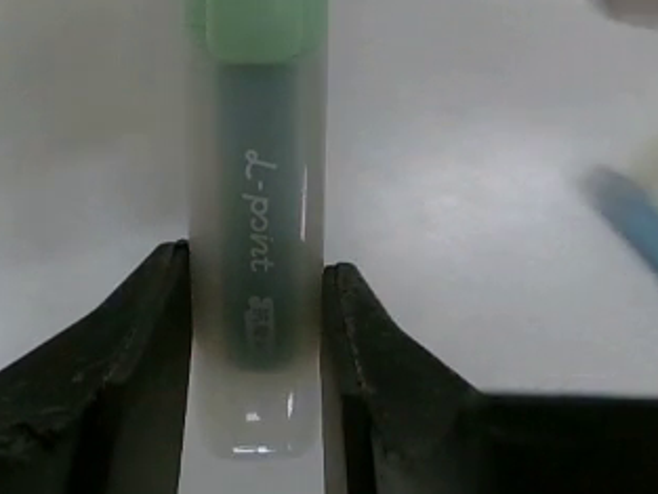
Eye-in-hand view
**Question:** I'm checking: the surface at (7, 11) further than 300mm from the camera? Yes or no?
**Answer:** No.

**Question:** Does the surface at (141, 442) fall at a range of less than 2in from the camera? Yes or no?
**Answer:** No.

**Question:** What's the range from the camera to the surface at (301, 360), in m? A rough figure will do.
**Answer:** 0.15m.

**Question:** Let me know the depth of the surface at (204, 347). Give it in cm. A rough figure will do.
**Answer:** 14cm.

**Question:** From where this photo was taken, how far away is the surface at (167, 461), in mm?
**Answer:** 120mm.

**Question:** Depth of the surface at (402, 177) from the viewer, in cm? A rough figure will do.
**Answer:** 22cm.

